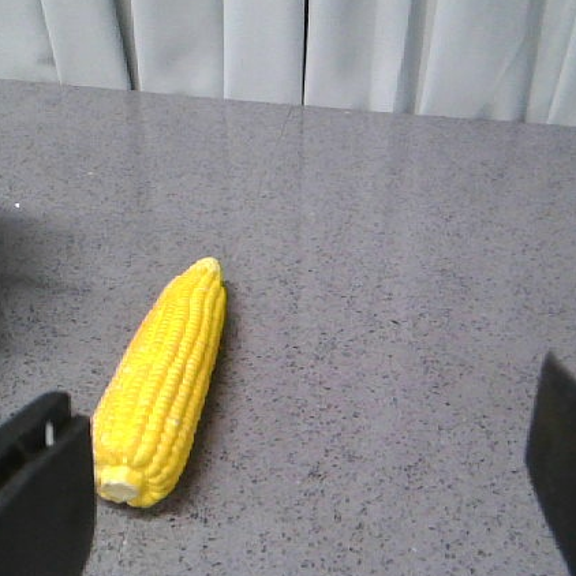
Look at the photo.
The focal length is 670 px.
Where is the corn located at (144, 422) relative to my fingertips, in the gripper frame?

7.5 centimeters left, 11.6 centimeters down, 17.1 centimeters forward.

